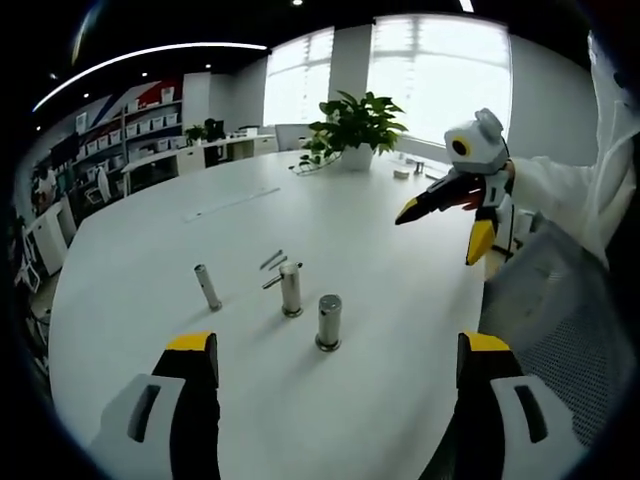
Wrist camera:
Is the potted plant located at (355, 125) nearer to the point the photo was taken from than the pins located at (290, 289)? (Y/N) N.
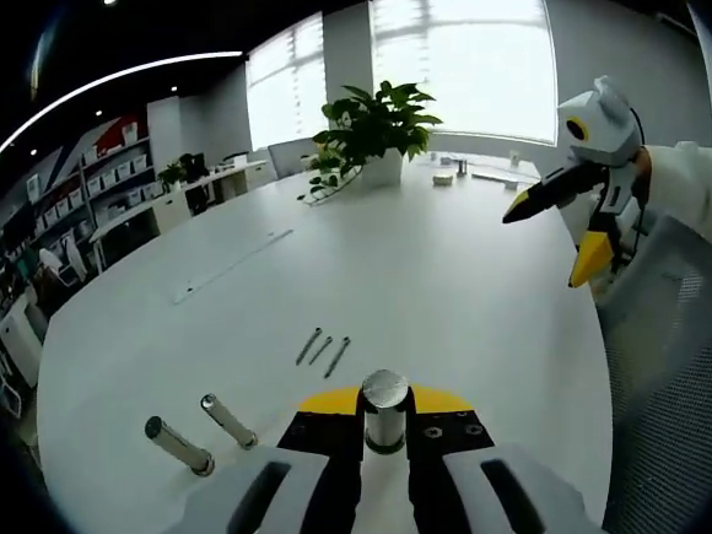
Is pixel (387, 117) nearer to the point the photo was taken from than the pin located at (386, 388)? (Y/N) N.
